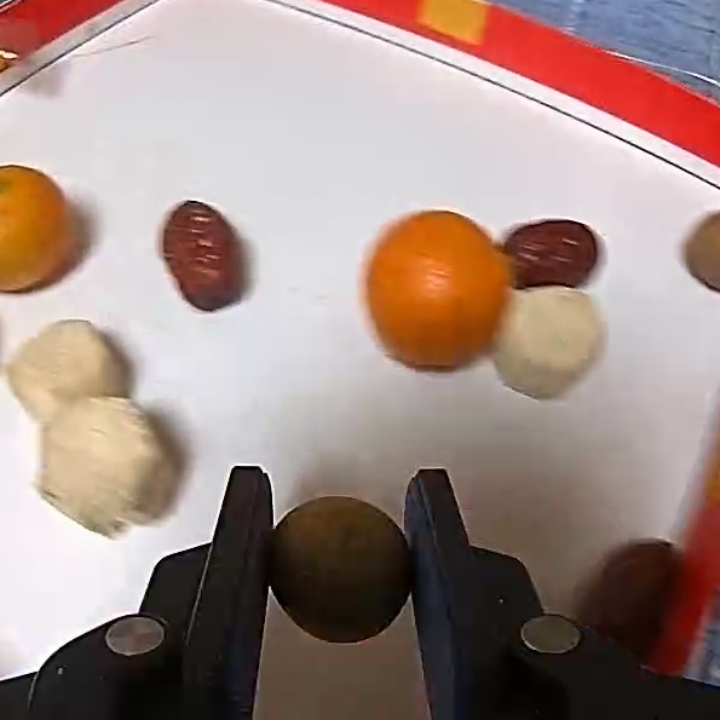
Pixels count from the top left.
With image x growing to the right, if the target is the small round brown fruit @ (341, 568) and the gripper is at the dark red date, is the error (target x minus gripper x) positive or negative? -> Positive
Which would a lidar pulse from the camera bounce back from later: the dark red date or the small round brown fruit @ (341, 568)? -> The dark red date
Which direction, left or right as seen in the image, should the dark red date be nudged to get it farther from the small round brown fruit @ (341, 568)? -> Left
Which fits the blank to make this false, closer to or farther from: 'the small round brown fruit @ (341, 568) is ___ the camera than the dark red date'? -> Farther from
Suppose the picture is rotated 270 degrees clockwise. Is the red-rimmed tray @ (641, 182) then in the top or bottom half? -> Top
